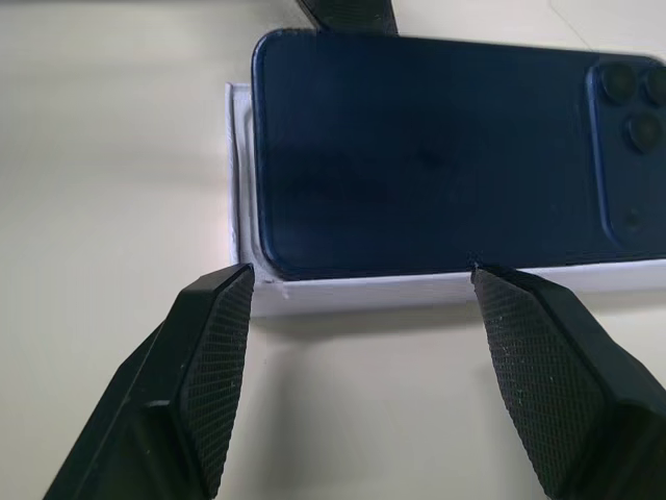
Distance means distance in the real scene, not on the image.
Query: How far does the spot at pixel [230, 290] sit from the spot at pixel [532, 340]? A rough figure will do. Answer in a sentence.
Result: It comes to 6 cm.
Query: Compute the depth of the spot at pixel [644, 193] in camera coordinates. A rough figure will do. Tell me briefly.
Result: Around 13 cm.
Query: How far away from the viewer does the spot at pixel [287, 433] sit? A rough figure will do. Answer in a sentence.
Result: That's 12 cm.
